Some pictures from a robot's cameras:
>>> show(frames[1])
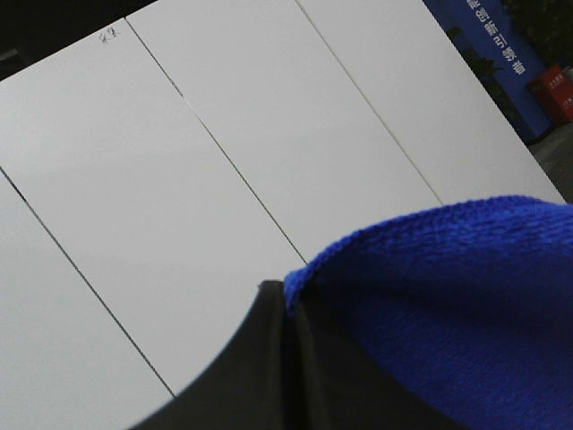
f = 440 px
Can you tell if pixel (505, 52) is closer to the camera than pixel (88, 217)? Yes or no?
No
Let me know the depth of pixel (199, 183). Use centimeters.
~98.3 centimeters
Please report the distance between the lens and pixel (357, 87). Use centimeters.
~114.1 centimeters
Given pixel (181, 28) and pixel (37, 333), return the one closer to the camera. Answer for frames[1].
Pixel (37, 333)
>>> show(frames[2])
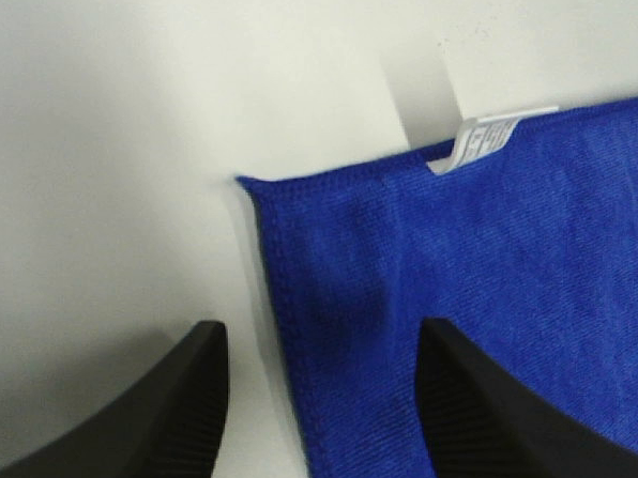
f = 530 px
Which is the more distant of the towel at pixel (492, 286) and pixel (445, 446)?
The towel at pixel (492, 286)
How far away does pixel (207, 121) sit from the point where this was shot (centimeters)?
~12.8 centimeters
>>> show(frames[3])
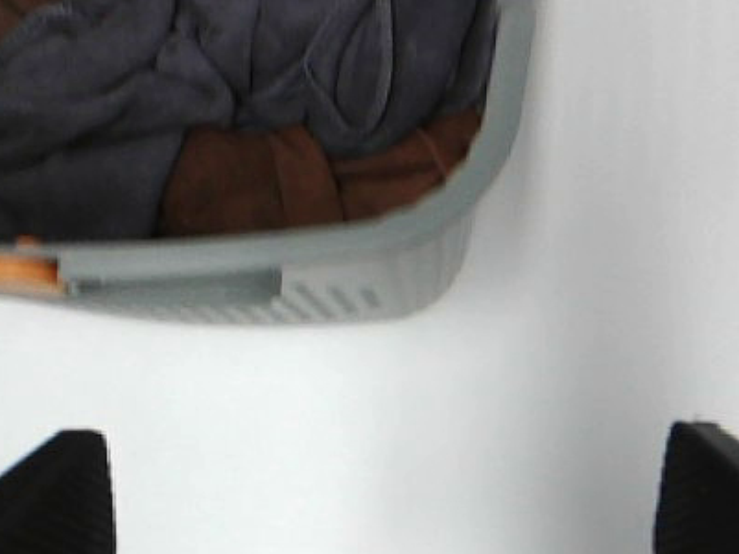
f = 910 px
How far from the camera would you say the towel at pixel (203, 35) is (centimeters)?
~41.2 centimeters
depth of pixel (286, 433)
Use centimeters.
~41.7 centimeters
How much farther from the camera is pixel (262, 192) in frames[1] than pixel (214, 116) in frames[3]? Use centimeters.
62.1 centimeters
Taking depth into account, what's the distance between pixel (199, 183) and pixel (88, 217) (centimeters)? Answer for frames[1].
~23.4 centimeters
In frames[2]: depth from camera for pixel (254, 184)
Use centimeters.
~13.1 centimeters
